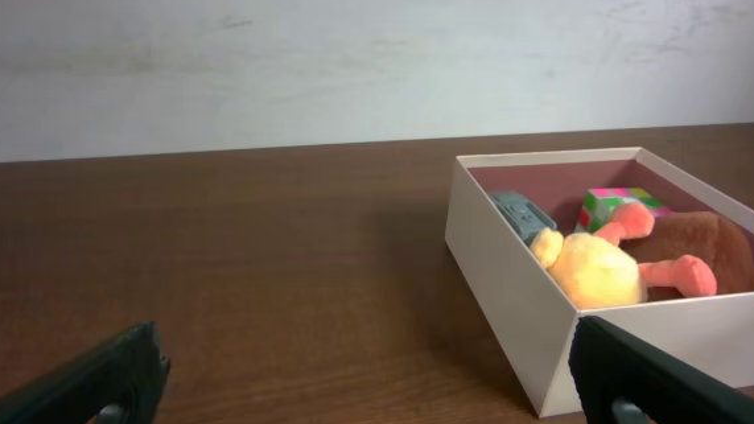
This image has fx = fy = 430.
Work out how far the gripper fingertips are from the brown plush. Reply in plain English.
The fingertips are 31.0 cm from the brown plush.
